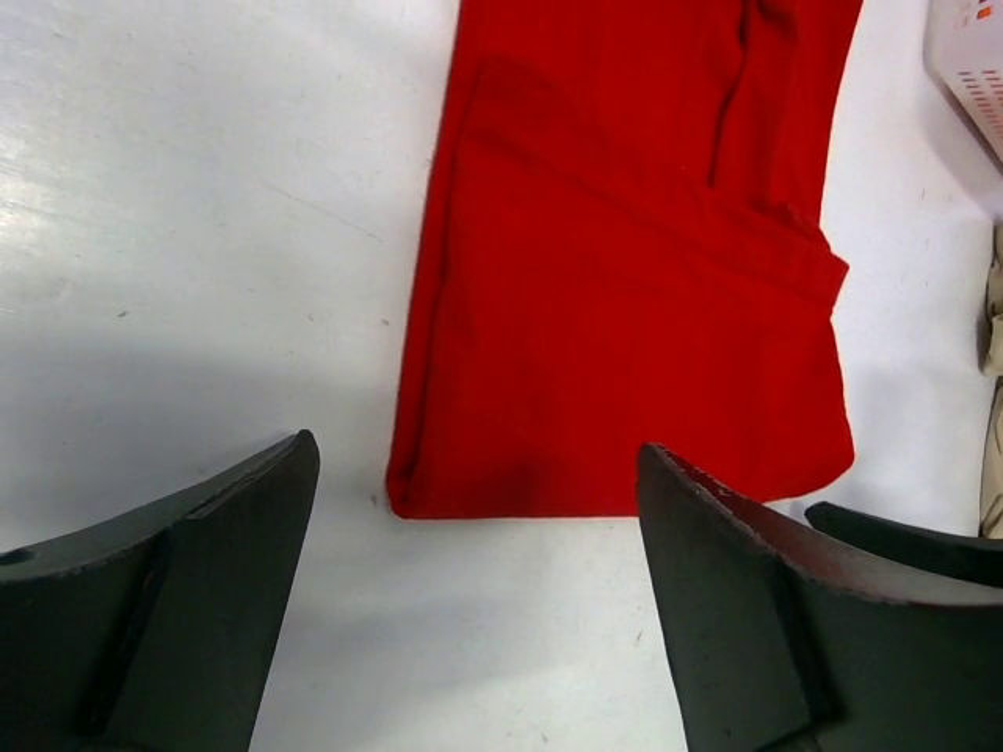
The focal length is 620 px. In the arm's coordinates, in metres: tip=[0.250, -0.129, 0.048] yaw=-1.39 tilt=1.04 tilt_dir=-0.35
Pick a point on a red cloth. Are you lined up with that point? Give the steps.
Red cloth: pixel (629, 278)
Spot straight below the gripper: (396, 436)
Error right in the picture ~ 0.090 m
Error up in the picture ~ 0.052 m
Picture right, in the arm's axes = (cos(yaw), sin(yaw)) = (cos(-1.39), sin(-1.39)) = (0.180, -0.984)
Picture up, in the arm's axes = (-sin(yaw), cos(yaw)) = (0.984, 0.180)
Move = error right * picture right + error up * picture up = 0.090 * (0.180, -0.984) + 0.052 * (0.984, 0.180) = (0.067, -0.079) m
Target = tip + move = (0.250, -0.129) + (0.067, -0.079) = (0.317, -0.208) m
Distance to move = sqrt(0.067**2 + (-0.079)**2) = 0.104 m
Lined up (within 0.02 m)? 0.104 >= 0.02, so no
